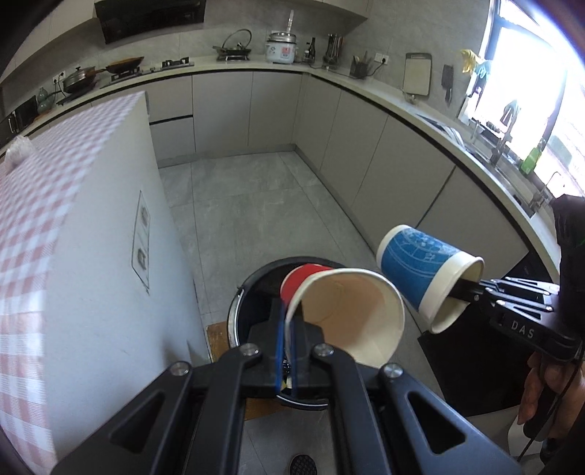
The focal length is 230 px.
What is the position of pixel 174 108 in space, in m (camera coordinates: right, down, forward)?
(-0.802, -1.011, 1.215)

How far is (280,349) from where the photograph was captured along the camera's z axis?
81mm

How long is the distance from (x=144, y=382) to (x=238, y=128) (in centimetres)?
179.4

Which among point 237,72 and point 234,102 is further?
point 234,102

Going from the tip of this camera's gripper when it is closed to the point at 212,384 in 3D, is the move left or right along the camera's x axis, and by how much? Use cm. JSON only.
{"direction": "left", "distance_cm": 2.3}

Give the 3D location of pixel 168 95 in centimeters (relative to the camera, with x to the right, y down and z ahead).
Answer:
(-81.6, -106.8, 111.0)

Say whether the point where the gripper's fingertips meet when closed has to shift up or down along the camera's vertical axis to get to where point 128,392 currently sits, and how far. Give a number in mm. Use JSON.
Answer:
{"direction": "down", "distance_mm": 106}

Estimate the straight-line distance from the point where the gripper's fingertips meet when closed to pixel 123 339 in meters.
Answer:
0.20

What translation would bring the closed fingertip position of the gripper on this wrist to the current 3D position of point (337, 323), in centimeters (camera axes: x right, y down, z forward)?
(3.6, 1.7, 1.7)

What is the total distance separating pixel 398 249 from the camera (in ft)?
0.56

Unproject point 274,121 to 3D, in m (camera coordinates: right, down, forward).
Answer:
(-0.095, -1.056, 1.620)

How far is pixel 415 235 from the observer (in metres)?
0.17

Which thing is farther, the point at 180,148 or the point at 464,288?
the point at 180,148

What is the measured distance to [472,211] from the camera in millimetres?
614

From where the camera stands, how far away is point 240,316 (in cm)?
30.7

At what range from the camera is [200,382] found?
6.3 cm

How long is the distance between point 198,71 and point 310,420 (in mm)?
2068

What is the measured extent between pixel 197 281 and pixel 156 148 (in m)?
1.18

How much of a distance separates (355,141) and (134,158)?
46.15 inches

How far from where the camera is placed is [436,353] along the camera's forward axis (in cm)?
84.5

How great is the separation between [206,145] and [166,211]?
1239 millimetres

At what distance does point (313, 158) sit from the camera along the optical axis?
1644mm

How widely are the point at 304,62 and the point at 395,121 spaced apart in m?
1.28

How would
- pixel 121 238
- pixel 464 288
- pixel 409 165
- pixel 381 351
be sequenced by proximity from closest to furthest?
pixel 381 351
pixel 464 288
pixel 121 238
pixel 409 165

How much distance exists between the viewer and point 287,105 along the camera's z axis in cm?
152.3

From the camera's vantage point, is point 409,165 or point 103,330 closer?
point 103,330

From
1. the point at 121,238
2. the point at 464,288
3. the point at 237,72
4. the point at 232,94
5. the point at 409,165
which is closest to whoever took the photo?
the point at 464,288
